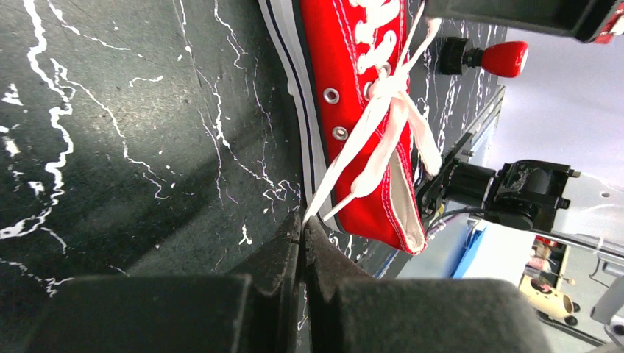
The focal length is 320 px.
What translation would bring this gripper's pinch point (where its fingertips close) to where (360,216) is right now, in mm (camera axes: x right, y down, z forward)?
(39, 7, 63)

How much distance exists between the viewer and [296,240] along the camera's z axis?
0.108 meters

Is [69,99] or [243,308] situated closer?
[243,308]

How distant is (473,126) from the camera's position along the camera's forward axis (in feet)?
1.792

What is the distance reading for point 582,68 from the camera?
1.760ft

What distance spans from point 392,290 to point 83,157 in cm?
12.2

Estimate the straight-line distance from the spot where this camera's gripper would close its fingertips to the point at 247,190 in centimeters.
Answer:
4.5

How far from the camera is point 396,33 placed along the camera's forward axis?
0.546 feet

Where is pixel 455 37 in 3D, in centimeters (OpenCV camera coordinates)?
(16.5, -15.8, 34.8)

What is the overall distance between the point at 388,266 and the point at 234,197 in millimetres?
291

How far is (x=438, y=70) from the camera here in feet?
1.159

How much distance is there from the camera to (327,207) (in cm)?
20.7

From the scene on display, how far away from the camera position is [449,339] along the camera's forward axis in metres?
0.030

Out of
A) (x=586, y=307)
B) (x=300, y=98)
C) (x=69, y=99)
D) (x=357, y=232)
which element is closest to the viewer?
(x=69, y=99)

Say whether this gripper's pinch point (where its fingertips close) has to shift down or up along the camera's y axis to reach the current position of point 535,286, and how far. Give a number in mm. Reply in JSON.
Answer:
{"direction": "down", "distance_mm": 832}

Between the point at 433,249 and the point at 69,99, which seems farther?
the point at 433,249

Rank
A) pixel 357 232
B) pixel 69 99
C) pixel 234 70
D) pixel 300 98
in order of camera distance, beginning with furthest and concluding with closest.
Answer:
1. pixel 357 232
2. pixel 300 98
3. pixel 234 70
4. pixel 69 99

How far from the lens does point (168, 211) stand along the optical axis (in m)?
0.146

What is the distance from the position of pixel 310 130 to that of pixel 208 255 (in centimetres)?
9.0

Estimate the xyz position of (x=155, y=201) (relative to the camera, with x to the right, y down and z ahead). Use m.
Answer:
(-0.066, 0.010, 0.140)

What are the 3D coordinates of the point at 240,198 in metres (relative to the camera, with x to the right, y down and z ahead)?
(-0.037, 0.010, 0.178)

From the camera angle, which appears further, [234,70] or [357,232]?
[357,232]

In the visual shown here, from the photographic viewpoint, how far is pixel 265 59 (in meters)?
0.164

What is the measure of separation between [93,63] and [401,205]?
178 mm

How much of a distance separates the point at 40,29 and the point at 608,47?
0.715 metres

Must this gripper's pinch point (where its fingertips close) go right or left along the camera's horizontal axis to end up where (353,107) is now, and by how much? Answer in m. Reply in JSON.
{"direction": "right", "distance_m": 0.026}

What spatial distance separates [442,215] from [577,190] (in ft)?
0.617
